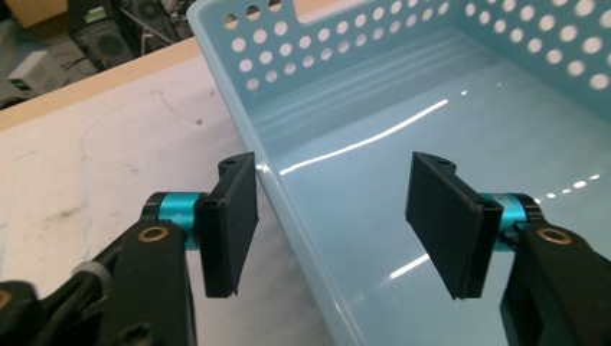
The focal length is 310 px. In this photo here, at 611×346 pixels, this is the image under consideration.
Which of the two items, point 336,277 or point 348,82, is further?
point 348,82

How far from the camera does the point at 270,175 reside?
0.104m

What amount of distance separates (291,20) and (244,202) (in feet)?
0.522

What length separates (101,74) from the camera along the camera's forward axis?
338mm

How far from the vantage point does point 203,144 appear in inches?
9.07

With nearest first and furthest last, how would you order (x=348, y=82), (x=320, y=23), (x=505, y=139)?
(x=505, y=139) → (x=320, y=23) → (x=348, y=82)

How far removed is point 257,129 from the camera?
0.761ft

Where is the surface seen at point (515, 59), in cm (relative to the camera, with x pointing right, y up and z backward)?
(15.7, 8.5, -23.2)

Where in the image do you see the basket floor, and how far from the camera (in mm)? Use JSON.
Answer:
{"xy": [375, 108], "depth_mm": 227}

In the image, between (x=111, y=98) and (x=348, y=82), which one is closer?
(x=348, y=82)

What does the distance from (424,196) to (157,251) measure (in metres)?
0.077

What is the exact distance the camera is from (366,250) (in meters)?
0.168

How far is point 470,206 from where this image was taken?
7.6cm

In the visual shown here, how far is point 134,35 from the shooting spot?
1286mm

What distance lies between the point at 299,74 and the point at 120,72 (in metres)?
0.215

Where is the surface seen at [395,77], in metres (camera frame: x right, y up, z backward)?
(0.070, 0.075, -0.243)

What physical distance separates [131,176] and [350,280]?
0.169 metres

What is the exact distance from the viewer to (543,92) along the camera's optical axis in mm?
213
